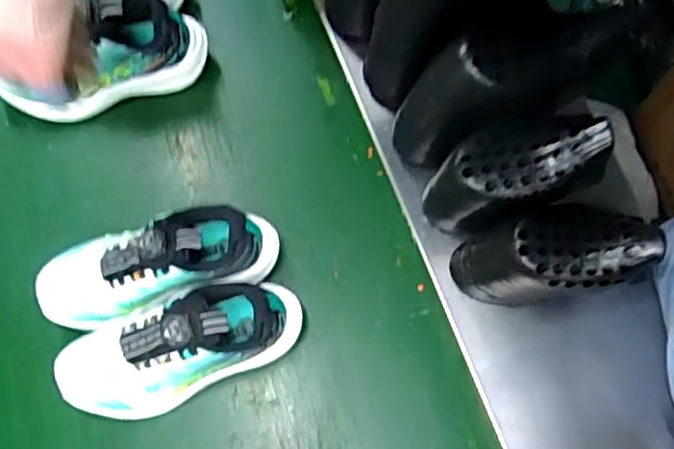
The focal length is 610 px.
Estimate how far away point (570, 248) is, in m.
0.509
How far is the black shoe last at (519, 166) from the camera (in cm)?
55.4
